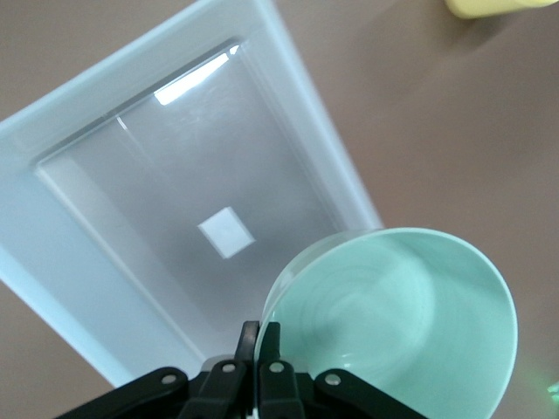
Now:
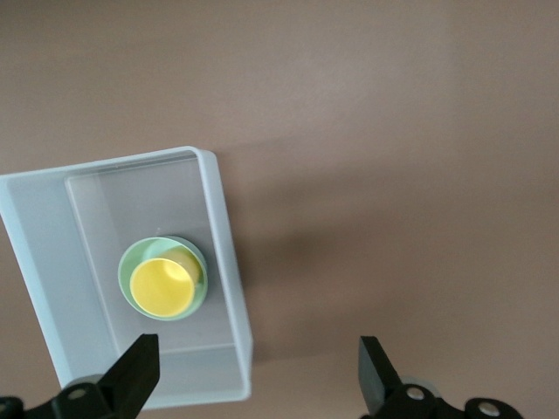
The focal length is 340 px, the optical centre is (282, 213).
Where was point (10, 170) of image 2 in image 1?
out of view
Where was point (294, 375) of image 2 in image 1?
hidden
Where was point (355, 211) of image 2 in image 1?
[461, 57]
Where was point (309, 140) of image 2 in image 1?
out of view
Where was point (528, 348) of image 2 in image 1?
out of view
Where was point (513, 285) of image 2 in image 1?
out of view
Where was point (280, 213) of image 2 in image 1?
[364, 100]
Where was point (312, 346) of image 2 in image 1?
hidden
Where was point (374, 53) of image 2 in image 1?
out of view
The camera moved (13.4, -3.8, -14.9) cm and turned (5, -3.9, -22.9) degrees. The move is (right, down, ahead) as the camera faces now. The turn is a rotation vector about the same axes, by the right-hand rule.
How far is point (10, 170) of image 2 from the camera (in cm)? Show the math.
In image 1: out of view, so can't triangulate
Depth: about 47.2 cm
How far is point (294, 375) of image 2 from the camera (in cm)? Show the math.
In image 1: hidden, so can't triangulate
Depth: about 54.2 cm
